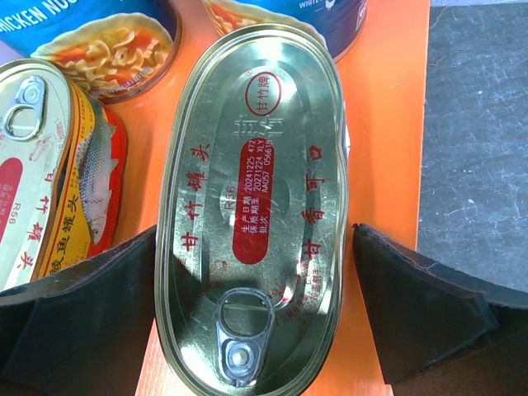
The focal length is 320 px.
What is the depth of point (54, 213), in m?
0.133
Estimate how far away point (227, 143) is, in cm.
13.1
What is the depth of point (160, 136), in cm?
18.0
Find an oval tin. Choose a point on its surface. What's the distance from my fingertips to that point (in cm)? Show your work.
Where the fingertips would meet: pixel (259, 235), depth ≈ 14.9 cm
Oval tin: pixel (253, 205), depth ≈ 12.4 cm
Forward = object depth - fingertip depth = 12.4 - 14.9 = -2.5 cm
Right of the fingertips ≈ -0.2 cm
Down from the fingertips ≈ -1.4 cm
Straight-line distance = √(forward² + right² + down²) = √((-2.5)² + (-0.2)² + (-1.4)²) = 2.9 cm
